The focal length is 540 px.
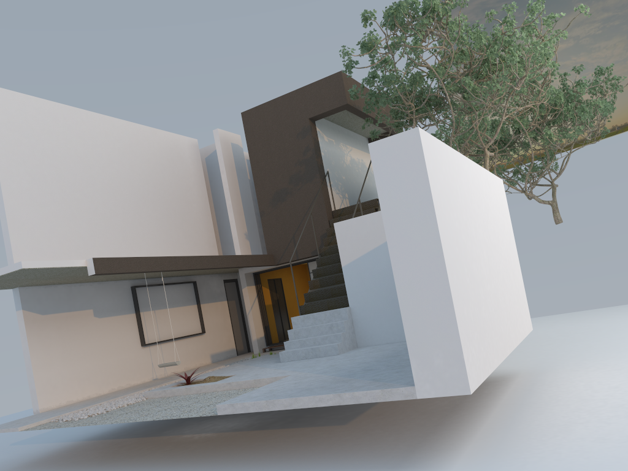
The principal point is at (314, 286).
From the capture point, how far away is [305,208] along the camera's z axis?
40.5ft

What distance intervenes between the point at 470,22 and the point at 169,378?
748 inches

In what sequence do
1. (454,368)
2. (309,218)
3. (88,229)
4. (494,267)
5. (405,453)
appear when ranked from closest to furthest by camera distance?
(454,368) < (405,453) < (494,267) < (88,229) < (309,218)

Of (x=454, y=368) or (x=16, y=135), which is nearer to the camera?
(x=454, y=368)

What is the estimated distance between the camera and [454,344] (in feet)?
15.4

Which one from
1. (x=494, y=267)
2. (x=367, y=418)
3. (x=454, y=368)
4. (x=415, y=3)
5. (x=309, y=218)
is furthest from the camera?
(x=309, y=218)

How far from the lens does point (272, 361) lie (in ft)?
32.7

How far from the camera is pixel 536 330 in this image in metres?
13.3

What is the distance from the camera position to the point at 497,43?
8.85m

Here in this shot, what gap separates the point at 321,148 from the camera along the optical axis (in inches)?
491

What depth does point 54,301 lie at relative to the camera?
9.84m

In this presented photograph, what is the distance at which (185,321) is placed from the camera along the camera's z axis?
41.5 ft

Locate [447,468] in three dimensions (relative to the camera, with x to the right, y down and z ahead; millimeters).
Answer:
(1184, 1612, 4807)

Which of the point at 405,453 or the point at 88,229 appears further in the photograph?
the point at 88,229

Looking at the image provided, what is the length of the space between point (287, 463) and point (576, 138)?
1290 cm

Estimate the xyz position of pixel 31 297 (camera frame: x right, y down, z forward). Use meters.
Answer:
(-4.95, 0.19, 9.48)

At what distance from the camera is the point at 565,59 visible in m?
19.8

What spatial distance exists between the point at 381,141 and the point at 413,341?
5.98 ft

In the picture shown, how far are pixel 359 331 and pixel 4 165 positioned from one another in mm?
6858

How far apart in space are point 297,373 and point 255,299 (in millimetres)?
6611

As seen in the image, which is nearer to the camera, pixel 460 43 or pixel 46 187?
pixel 460 43

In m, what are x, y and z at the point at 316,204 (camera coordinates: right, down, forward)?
(0.06, -1.85, 12.19)

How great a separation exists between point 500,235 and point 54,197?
26.4ft
